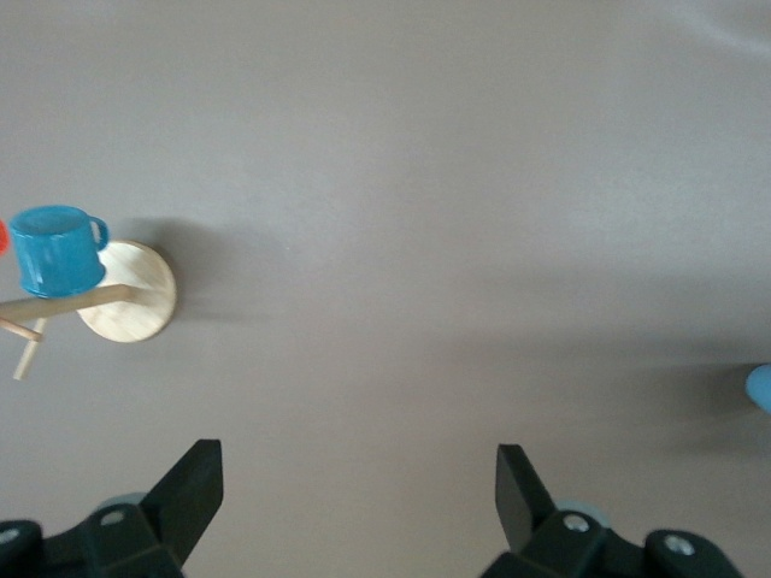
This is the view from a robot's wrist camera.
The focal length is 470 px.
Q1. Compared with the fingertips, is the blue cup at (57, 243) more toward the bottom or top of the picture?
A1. top

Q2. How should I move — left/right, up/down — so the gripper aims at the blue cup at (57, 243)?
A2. left 302 millimetres and up 85 millimetres

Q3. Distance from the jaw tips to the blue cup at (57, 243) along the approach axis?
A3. 278 millimetres

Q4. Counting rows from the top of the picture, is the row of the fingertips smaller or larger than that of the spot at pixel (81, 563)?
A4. smaller

